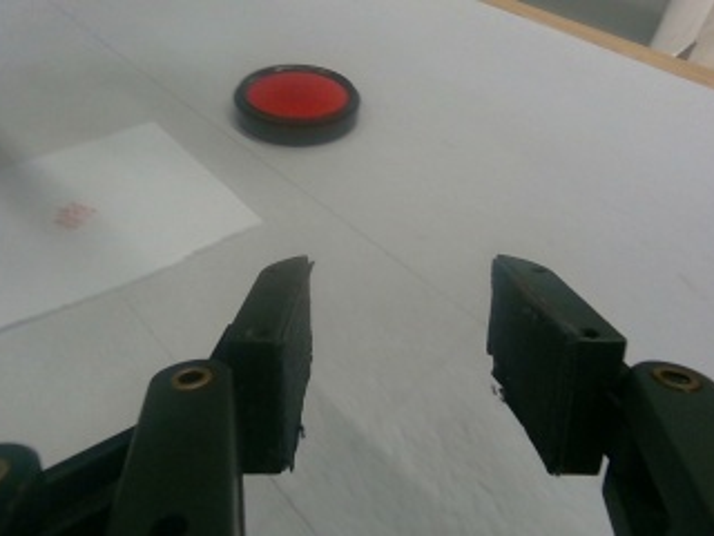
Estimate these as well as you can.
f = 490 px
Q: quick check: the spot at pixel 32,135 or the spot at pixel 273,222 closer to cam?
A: the spot at pixel 273,222
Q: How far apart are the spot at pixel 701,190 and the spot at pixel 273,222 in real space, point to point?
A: 0.220m
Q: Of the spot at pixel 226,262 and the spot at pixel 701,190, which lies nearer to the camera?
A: the spot at pixel 226,262
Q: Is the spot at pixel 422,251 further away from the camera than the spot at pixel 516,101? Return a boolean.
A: false
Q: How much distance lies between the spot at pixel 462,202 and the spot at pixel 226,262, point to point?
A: 0.112m
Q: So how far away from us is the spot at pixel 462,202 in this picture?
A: 0.230m
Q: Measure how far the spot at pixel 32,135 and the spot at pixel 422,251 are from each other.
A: 0.204m
